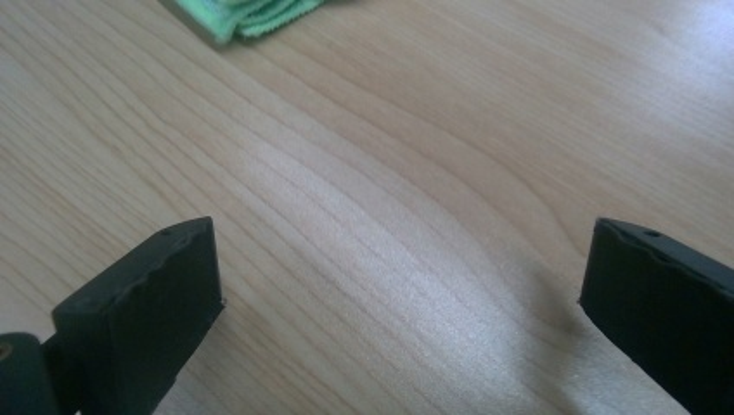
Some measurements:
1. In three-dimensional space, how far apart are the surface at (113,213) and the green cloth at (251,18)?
about 8.9cm
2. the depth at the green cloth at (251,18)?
about 14.7cm
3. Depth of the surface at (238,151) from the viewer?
about 13.0cm
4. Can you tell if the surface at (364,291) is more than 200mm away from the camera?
no
